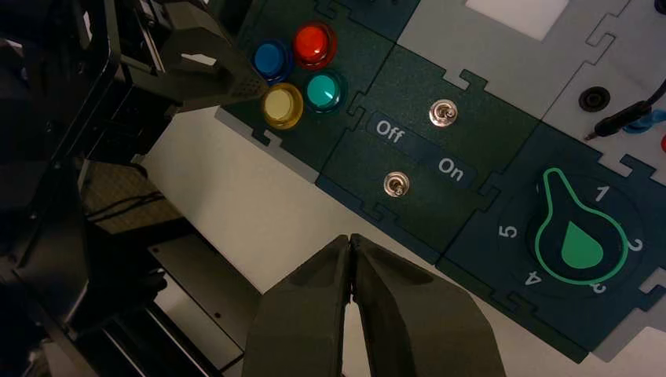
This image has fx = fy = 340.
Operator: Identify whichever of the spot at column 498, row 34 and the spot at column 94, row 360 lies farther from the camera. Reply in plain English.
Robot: The spot at column 94, row 360 is more distant.
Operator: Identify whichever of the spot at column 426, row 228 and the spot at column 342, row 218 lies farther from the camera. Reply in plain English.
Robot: The spot at column 342, row 218 is more distant.
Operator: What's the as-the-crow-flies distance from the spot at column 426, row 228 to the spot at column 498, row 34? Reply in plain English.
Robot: That's roughly 12.4 centimetres.
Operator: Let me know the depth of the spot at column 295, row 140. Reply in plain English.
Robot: 24.1 centimetres.
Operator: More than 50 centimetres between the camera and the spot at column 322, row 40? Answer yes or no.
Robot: no
